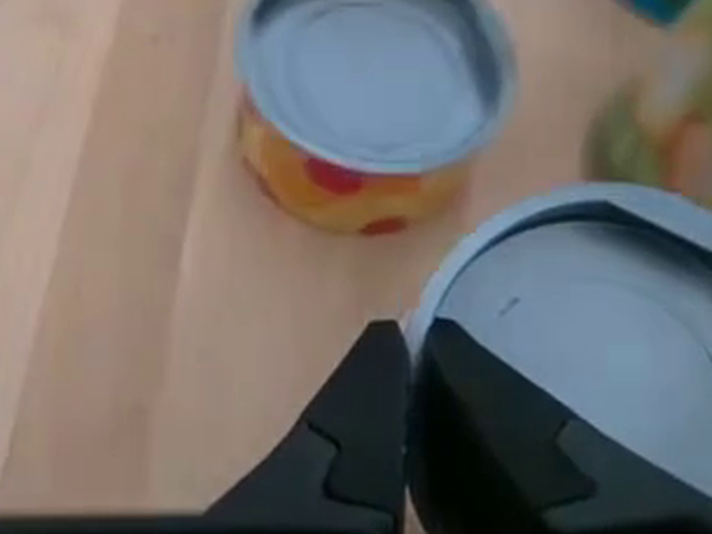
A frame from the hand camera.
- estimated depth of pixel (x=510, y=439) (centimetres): 7.1
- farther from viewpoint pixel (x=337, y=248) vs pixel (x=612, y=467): pixel (x=337, y=248)
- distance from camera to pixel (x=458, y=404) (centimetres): 8.1
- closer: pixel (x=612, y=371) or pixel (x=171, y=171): pixel (x=612, y=371)
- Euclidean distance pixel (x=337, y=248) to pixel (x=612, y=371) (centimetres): 8.6
